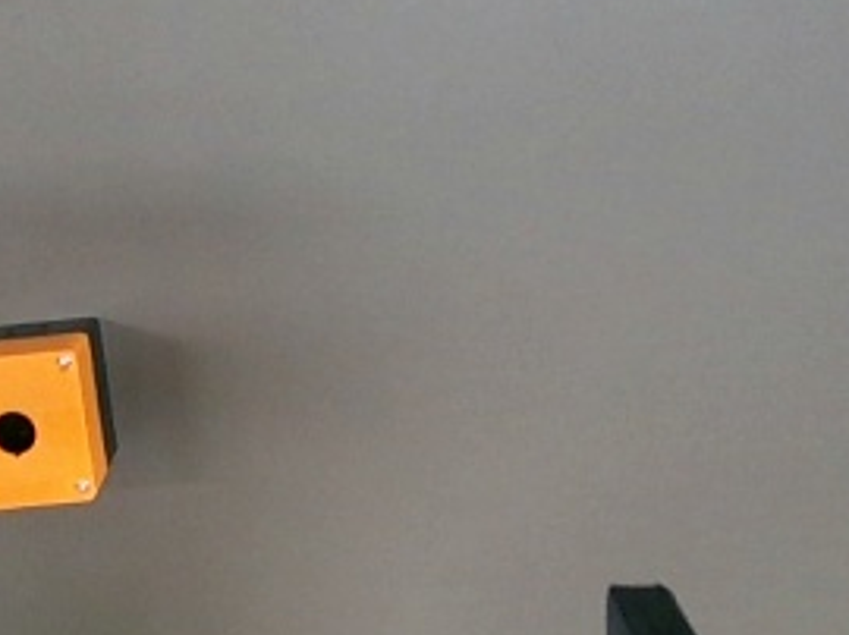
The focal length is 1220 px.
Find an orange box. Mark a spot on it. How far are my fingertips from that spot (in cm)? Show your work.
Where the fingertips would meet: pixel (251, 611), depth ≈ 16.4 cm
Orange box: pixel (20, 391), depth ≈ 59.1 cm
Forward = object depth − fingertip depth = 59.1 − 16.4 = 42.7 cm
Right of the fingertips ≈ -14.0 cm
Down from the fingertips ≈ 4.9 cm
Straight-line distance = √(forward² + right² + down²) = √(42.7² + (-14.0)² + 4.9²) = 45.2 cm
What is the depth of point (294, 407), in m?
0.658
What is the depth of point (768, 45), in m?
0.628
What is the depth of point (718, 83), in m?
0.631
